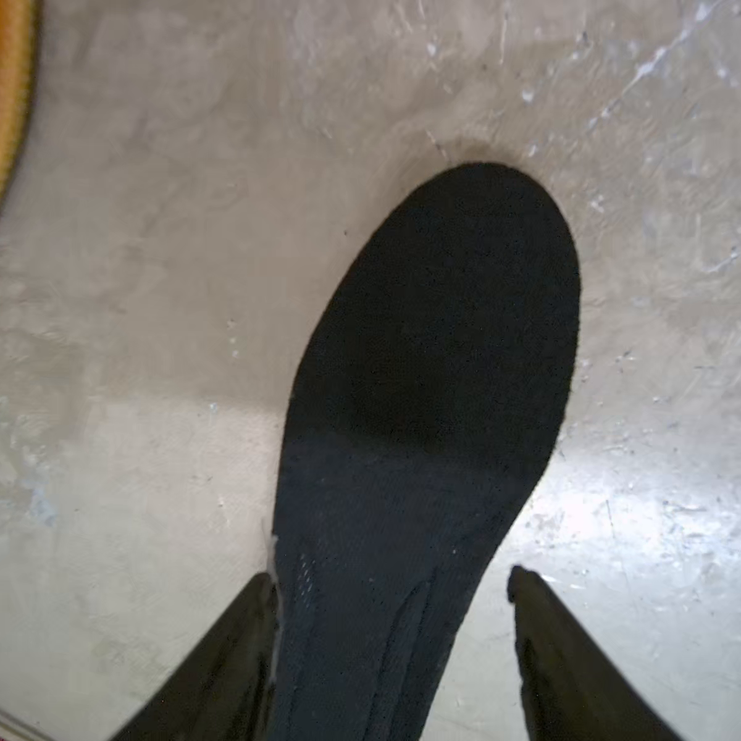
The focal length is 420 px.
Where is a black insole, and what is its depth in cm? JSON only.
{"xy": [435, 334], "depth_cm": 12.2}
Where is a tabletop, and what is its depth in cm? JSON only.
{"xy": [710, 321], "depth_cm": 11.4}
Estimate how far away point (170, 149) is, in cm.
12.6
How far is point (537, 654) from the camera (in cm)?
8.2
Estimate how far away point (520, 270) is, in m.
0.12
